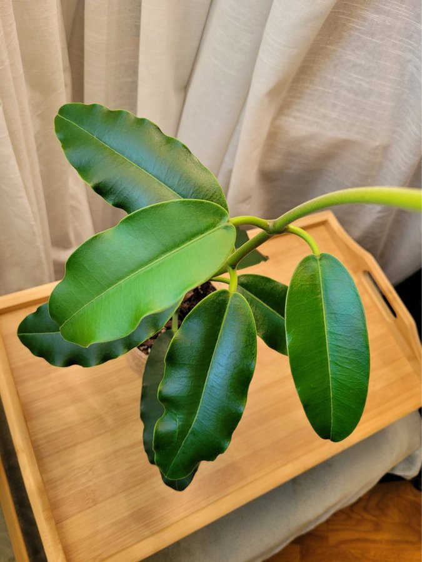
- real distance the large green leaf at (327, 345) to the thick green petiole at (304, 238): 8 cm
- estimated 3D distance, point (190, 381) to the wooden tray handle cutout at (381, 295): 50 cm
- lens-to-wooden tray handle cutout at (381, 295) distance: 103 cm
- point (410, 261)/the large green leaf at (327, 345) farther from lens: Point (410, 261)
- closer: point (95, 384) or the thick green petiole at (304, 238): The thick green petiole at (304, 238)
- lens-to-point (189, 234) distance: 57 cm
- depth at point (190, 381): 60 cm
